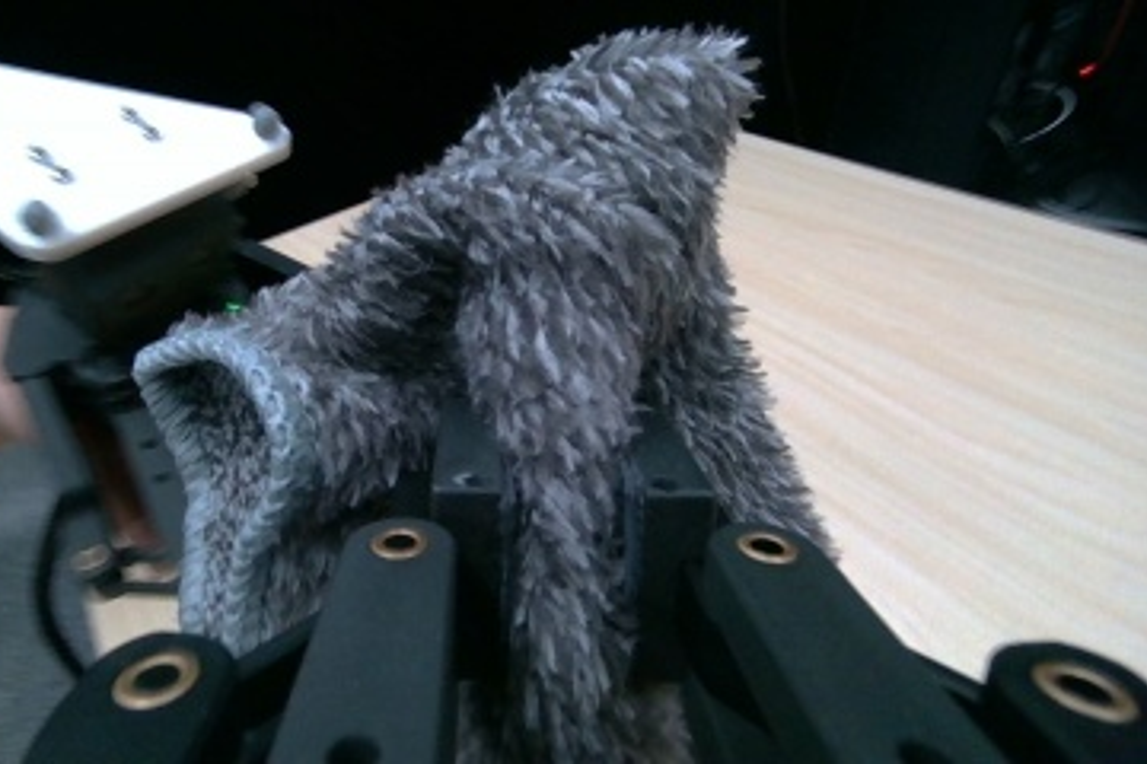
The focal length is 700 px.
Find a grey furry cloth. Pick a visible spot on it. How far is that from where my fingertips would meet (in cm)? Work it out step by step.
Where the fingertips would meet: at (528, 422), depth ≈ 11.2 cm
Grey furry cloth: at (524, 288), depth ≈ 8.3 cm
Ahead = object depth − fingertip depth = 8.3 − 11.2 = -2.9 cm
Right of the fingertips ≈ -0.3 cm
Down from the fingertips ≈ -1.8 cm
Straight-line distance = √(ahead² + right² + down²) = √((-2.9)² + (-0.3)² + (-1.8)²) = 3.4 cm
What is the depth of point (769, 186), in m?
0.536
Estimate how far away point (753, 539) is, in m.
0.071
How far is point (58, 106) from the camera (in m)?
0.156
